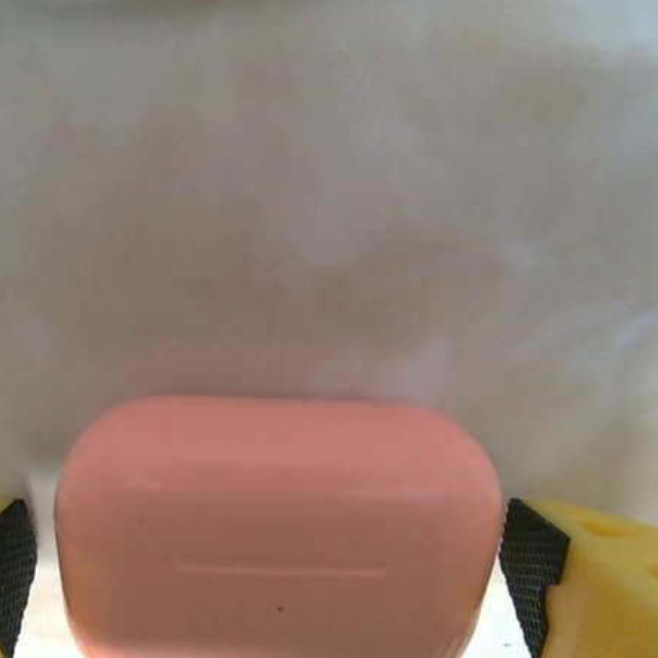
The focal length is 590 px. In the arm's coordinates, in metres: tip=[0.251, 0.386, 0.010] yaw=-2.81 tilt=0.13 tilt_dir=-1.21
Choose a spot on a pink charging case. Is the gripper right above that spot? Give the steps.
Pink charging case: pixel (274, 509)
Where the gripper would land: (270, 528)
Gap right in the image ≈ 0.000 m
Gap up in the image ≈ 0.017 m
Image right, in the arm's axes = (cos(yaw), sin(yaw)) = (cos(-2.81), sin(-2.81)) = (-0.946, -0.326)
Image up, in the arm's axes = (-sin(yaw), cos(yaw)) = (0.326, -0.946)
Move = gap right × image right + gap up × image up = 0.000 × (-0.946, -0.326) + 0.017 × (0.326, -0.946) = (0.006, -0.016) m
Goal = tip + move = (0.251, 0.386) + (0.006, -0.016) = (0.257, 0.370) m
Length of the move = √(0.006² + (-0.016)²) = 0.017 m
Lined up (within 0.02 m)? 0.017 < 0.02, so yes
